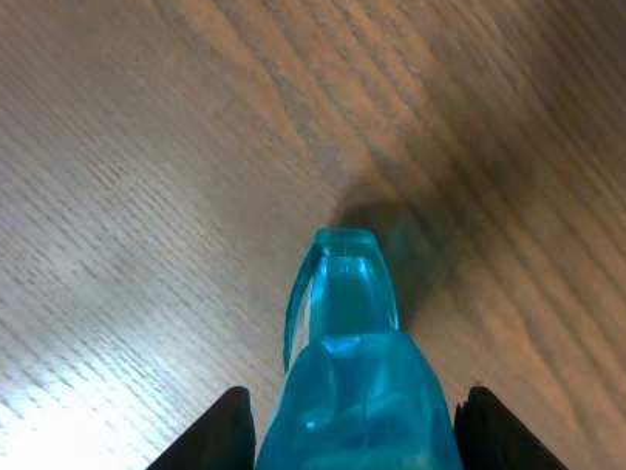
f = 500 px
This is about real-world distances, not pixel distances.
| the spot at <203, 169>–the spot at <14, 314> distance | 10.1 centimeters |
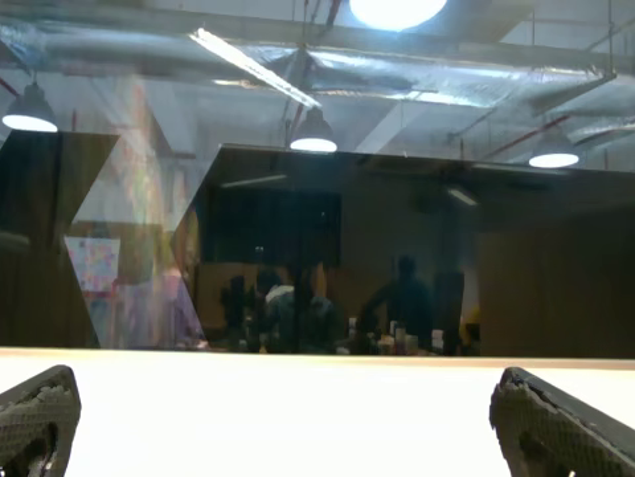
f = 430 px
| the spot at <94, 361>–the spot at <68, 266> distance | 19.1 centimeters |
